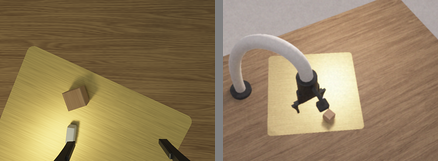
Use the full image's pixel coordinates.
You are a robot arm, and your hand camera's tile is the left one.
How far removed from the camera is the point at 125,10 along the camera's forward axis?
0.838 feet

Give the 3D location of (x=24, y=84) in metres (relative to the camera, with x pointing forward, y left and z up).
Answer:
(0.270, 0.187, -0.008)

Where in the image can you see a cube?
(76, 98)

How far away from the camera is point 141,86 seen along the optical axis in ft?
0.873

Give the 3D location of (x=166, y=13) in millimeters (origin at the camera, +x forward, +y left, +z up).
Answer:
(254, -125, 141)

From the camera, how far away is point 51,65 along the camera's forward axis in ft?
0.873

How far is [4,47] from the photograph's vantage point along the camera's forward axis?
0.266m

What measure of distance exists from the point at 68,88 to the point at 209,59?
0.313 metres

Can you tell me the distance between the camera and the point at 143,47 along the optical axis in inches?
10.24

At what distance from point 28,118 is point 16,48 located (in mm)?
160

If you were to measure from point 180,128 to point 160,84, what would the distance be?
110 mm

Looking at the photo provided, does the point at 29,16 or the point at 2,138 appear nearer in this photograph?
the point at 29,16

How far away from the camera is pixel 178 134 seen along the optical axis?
27.2 centimetres

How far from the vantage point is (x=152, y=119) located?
270 millimetres

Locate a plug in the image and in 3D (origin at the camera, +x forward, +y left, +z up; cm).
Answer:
[70, 133], at (25.8, 7.9, -11.4)

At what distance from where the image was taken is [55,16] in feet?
0.850

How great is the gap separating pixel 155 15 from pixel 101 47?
0.437 ft
